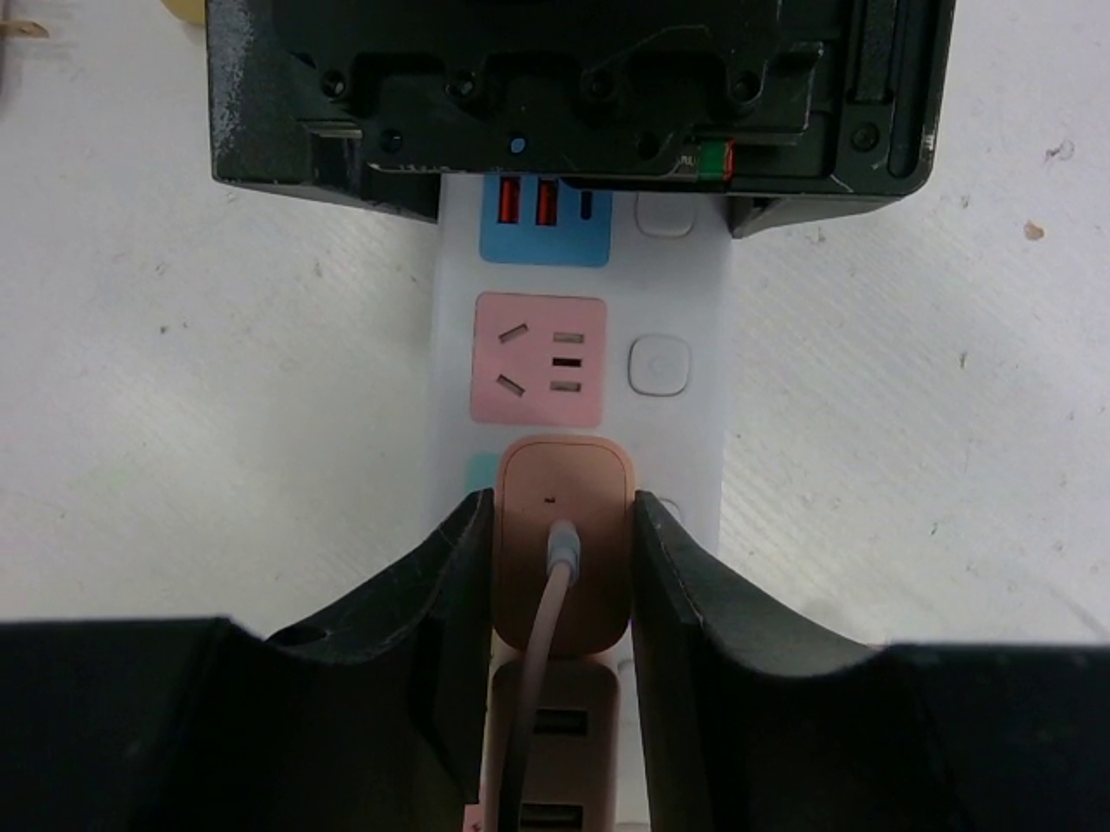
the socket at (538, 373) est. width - 3cm.
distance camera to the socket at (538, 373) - 18cm.
